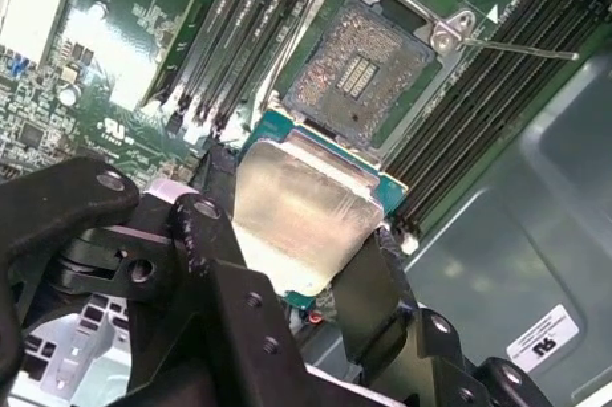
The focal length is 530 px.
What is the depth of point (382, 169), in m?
0.286
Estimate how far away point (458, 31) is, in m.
0.243
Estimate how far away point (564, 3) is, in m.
0.233
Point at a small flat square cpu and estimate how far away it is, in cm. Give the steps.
Pixel: (296, 196)
Edges: (235, 172), (357, 248)
Size in the image = sqrt((357 - 235)^2 + (248 - 172)^2) = 144 px
True size: about 4.1 cm
Distance from the camera = focal length * true size / size in the image = 530 * 4.1 / 144 = 15.1 cm
